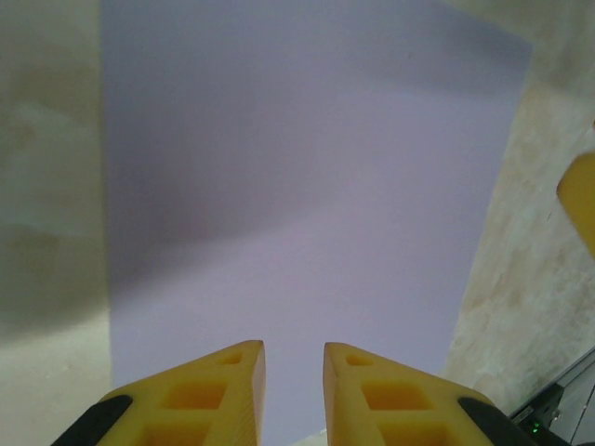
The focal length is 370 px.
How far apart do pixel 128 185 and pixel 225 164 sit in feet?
0.091

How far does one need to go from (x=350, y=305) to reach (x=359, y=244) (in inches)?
1.15

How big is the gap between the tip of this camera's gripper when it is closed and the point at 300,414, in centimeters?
9.2

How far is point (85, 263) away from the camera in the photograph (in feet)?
0.313

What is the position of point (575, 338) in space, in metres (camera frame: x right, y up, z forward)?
(0.331, -0.131, 0.420)

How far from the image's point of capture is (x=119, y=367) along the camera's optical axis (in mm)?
110

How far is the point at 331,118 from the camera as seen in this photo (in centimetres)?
12.6

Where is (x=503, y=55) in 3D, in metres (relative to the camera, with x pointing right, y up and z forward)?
(0.100, 0.081, 0.171)

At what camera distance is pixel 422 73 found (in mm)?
144

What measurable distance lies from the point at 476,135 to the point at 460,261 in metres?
0.072

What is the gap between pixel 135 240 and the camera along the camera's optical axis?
0.101 meters

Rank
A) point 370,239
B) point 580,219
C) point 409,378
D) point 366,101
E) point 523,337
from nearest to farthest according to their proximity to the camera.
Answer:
point 409,378
point 580,219
point 366,101
point 370,239
point 523,337

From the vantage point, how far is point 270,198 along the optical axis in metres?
0.122

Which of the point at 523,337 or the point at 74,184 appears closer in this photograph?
the point at 74,184

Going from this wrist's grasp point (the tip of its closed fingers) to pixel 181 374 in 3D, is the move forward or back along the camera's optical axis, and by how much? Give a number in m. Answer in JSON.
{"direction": "back", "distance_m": 0.022}

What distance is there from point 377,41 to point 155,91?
0.079 meters

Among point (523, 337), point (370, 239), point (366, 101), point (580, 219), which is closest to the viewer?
point (580, 219)

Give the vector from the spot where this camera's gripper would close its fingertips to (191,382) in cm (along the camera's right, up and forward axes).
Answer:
(-2.0, 0.4, -2.3)

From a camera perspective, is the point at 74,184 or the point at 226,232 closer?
the point at 74,184

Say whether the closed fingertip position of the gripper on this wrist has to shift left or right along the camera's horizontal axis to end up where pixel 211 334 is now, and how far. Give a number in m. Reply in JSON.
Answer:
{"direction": "left", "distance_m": 0.028}

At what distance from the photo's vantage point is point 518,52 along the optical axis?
17.7cm

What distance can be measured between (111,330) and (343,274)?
3.53 inches

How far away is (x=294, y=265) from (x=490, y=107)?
0.128m

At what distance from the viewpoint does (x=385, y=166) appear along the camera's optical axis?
5.84 inches

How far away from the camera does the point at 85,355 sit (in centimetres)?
10.3

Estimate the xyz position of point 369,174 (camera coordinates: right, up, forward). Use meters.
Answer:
(0.031, 0.021, 0.145)

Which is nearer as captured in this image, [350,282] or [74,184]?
[74,184]
